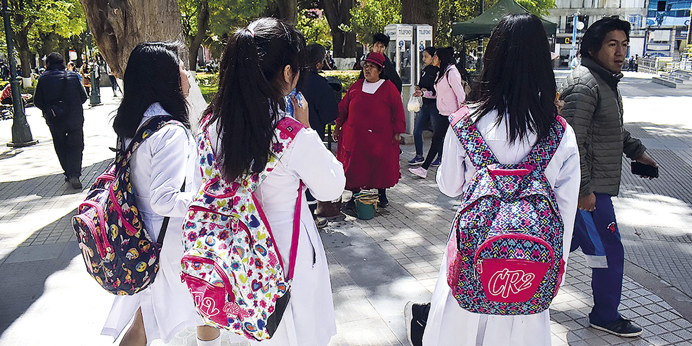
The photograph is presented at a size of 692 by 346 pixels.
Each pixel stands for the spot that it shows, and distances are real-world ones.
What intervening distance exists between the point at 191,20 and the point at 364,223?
3196 centimetres

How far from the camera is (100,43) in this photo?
573 cm

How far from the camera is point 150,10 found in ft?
18.5

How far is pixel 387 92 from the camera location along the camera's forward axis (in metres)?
5.94

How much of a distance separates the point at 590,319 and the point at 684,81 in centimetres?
2754

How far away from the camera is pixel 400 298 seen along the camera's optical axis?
422 cm

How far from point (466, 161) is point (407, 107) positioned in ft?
20.5

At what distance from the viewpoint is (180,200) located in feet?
7.58

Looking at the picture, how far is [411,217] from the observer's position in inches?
245

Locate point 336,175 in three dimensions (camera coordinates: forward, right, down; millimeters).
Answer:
(2121, -36, 11)

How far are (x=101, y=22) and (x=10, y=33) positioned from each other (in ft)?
25.4

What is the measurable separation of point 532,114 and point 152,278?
1807mm

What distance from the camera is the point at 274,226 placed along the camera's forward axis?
218 centimetres

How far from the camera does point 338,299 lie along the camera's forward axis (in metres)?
4.22

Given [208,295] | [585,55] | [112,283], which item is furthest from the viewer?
[585,55]

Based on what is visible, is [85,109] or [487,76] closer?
[487,76]

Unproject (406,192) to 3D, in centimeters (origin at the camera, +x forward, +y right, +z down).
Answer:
(728, 79, 26)

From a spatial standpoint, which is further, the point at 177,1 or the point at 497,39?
the point at 177,1

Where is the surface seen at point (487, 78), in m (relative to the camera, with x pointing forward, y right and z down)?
(2.35, 0.60, -0.40)

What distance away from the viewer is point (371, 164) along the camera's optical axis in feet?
20.0

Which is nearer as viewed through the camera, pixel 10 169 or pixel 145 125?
pixel 145 125

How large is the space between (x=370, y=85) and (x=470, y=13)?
2067 cm

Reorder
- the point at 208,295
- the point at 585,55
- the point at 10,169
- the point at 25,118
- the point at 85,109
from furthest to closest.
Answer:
the point at 85,109 → the point at 25,118 → the point at 10,169 → the point at 585,55 → the point at 208,295
